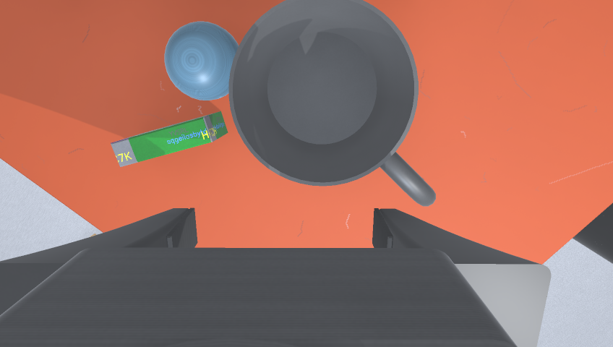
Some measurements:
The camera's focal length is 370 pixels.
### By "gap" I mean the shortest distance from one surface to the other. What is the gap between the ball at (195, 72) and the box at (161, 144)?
0.7 cm

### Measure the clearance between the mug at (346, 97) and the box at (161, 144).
2.5 cm

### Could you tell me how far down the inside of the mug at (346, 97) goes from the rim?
6.5 cm

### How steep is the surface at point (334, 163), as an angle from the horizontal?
86°

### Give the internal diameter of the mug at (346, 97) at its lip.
7.3 cm

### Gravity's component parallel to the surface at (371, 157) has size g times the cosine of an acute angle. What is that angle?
4°

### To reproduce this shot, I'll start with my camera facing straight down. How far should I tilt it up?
15°

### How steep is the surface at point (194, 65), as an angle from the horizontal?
8°

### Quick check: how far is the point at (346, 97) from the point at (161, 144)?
10.5 cm

